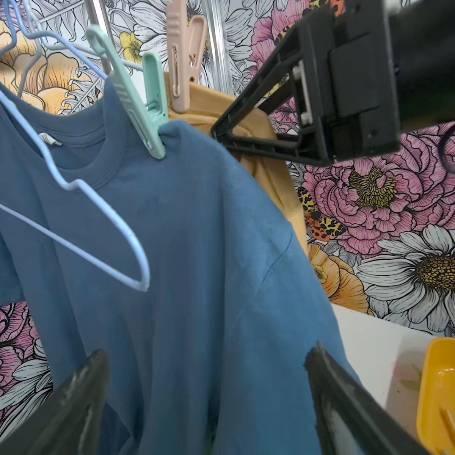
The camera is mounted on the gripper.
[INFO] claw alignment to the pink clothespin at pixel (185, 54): left 17 millimetres; up 103 millimetres
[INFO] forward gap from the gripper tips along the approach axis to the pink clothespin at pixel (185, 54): 132 millimetres
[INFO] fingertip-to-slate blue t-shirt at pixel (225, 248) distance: 63 millimetres
